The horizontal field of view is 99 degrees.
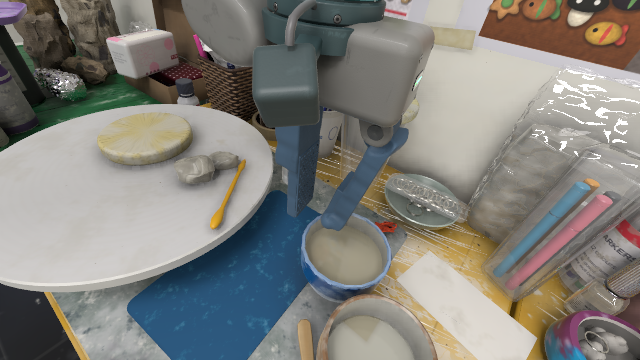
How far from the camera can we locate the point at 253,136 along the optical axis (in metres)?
0.353

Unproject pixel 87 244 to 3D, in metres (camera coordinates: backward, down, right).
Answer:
(-0.213, 0.050, -0.181)

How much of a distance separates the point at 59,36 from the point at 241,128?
546 mm

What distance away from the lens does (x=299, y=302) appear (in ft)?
0.863

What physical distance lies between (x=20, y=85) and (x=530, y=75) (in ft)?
2.573

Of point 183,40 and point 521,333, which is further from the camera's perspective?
point 183,40

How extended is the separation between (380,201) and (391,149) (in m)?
0.233

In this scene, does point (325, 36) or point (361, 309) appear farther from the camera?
point (361, 309)

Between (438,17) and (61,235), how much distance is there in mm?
429

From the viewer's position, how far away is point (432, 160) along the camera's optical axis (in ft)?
1.338

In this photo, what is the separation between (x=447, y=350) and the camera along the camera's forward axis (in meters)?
0.246

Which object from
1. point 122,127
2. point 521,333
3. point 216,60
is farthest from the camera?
point 216,60

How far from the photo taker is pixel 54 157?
284 mm

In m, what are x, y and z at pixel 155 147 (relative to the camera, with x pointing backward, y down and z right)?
(-0.288, -0.034, -0.174)

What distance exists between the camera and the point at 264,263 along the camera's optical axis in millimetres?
289

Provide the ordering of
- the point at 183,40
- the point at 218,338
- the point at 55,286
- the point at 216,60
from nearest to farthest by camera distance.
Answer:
the point at 55,286, the point at 218,338, the point at 216,60, the point at 183,40

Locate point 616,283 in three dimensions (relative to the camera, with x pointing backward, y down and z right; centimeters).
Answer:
(-24.9, 9.5, 27.1)

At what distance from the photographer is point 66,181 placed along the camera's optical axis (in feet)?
0.854

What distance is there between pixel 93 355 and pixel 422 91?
43.8cm

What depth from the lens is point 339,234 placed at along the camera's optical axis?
28.6cm

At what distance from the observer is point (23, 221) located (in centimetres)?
22.3

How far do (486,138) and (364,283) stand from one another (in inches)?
9.98
